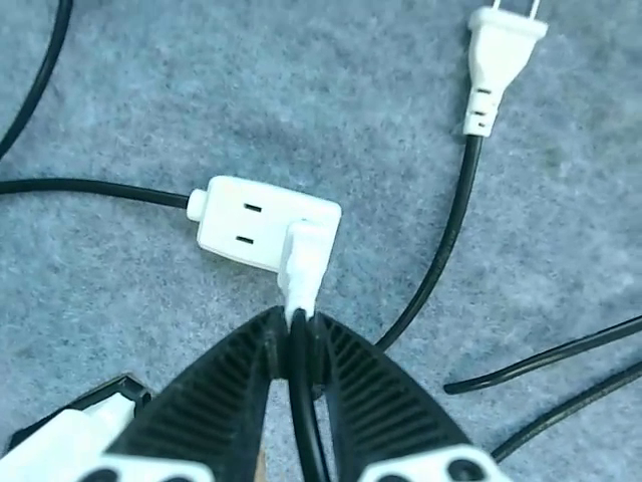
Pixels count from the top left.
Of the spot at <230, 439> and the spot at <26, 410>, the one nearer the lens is the spot at <230, 439>.
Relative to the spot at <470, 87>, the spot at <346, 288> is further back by 2.4 cm.
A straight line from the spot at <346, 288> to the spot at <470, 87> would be 8.8 cm long.
